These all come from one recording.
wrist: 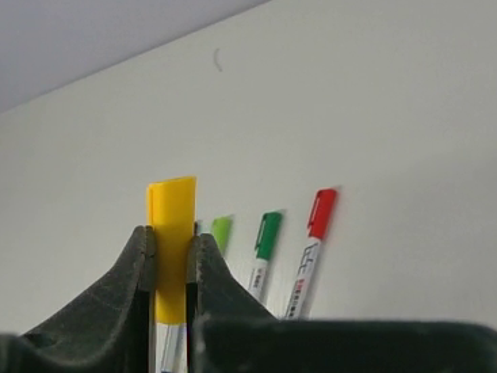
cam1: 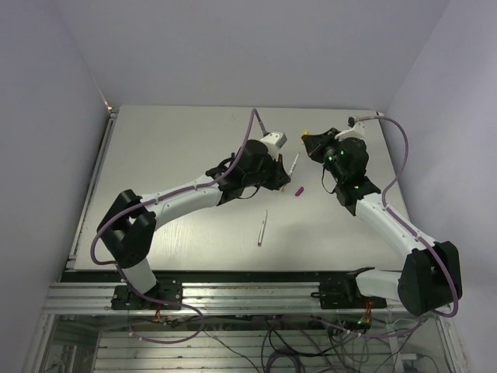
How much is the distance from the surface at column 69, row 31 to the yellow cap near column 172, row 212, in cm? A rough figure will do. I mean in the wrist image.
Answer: 57cm
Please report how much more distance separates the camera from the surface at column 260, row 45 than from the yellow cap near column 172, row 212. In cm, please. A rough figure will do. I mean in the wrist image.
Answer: 40cm
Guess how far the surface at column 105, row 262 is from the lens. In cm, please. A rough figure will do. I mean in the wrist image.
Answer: 55cm
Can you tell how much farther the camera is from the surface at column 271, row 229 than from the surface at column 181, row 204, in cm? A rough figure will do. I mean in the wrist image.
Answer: 30cm
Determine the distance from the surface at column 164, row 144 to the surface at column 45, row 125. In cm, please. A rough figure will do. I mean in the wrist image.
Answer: 26cm
